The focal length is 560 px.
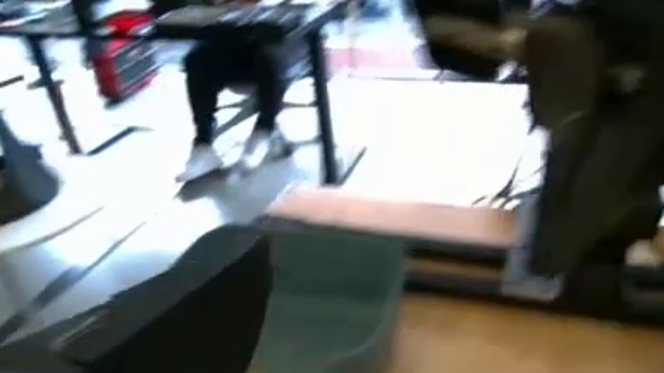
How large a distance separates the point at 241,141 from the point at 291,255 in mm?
2364

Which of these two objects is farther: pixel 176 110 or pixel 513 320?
pixel 176 110

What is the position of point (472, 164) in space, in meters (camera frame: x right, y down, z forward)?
(0.639, -0.102, 2.466)

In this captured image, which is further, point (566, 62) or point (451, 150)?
point (451, 150)

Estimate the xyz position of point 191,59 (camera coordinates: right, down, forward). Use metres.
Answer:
(-0.618, -0.574, 2.584)

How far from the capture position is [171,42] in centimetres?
192.5

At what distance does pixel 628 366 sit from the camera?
0.444 m

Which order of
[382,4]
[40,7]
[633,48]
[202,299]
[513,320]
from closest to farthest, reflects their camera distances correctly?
1. [202,299]
2. [633,48]
3. [513,320]
4. [40,7]
5. [382,4]

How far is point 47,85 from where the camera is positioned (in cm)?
285.1

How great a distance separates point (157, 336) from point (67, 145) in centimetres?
316.6

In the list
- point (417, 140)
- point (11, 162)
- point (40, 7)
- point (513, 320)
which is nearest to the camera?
point (513, 320)

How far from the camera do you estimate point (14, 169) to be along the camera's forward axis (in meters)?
1.245

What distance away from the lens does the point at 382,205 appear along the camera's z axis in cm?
70.0

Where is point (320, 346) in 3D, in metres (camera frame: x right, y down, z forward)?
(-0.008, 0.144, 0.515)

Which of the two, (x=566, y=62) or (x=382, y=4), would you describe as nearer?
(x=566, y=62)

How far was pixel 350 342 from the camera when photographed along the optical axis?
0.514 meters

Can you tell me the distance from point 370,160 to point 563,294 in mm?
2120

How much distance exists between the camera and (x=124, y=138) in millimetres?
3192

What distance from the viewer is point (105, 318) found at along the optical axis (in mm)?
76

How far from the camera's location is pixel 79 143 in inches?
122.29

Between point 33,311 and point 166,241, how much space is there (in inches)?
19.04

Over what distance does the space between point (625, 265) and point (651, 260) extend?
35mm

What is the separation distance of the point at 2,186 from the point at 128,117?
91.81 inches
